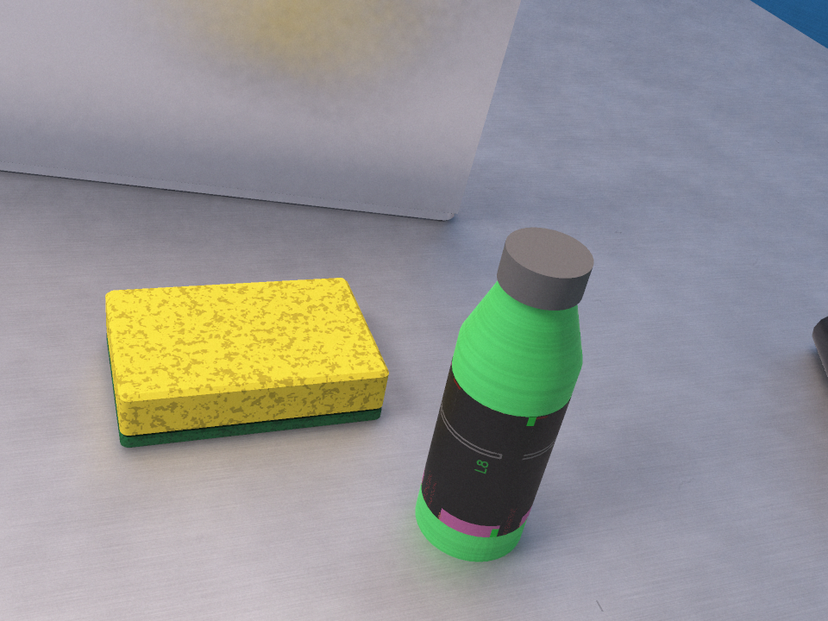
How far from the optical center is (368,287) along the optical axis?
20.00 inches

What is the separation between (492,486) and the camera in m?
0.345

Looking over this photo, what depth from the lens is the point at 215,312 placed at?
42.2 cm

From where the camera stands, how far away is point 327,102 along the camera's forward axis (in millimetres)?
506

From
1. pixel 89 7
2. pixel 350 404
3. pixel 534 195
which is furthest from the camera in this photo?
pixel 534 195

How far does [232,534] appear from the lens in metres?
0.362

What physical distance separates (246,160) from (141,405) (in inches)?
7.99

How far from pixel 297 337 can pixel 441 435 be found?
0.098 m

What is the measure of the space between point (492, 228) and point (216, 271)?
0.177 metres

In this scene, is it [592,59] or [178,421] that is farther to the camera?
[592,59]

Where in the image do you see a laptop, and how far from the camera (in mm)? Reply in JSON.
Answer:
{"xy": [255, 97], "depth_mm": 502}

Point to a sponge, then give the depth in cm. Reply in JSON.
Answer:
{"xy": [240, 360], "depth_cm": 39.9}

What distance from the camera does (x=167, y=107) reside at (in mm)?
506

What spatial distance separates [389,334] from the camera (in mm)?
478

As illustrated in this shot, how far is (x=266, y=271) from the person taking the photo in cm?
50.4

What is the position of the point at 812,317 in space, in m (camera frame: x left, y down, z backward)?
(-0.238, 0.004, -0.560)

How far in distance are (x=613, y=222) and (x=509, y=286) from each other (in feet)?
1.061

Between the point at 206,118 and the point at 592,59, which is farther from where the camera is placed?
the point at 592,59

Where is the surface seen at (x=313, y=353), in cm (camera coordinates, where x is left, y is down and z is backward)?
(4.4, 1.9, -41.1)
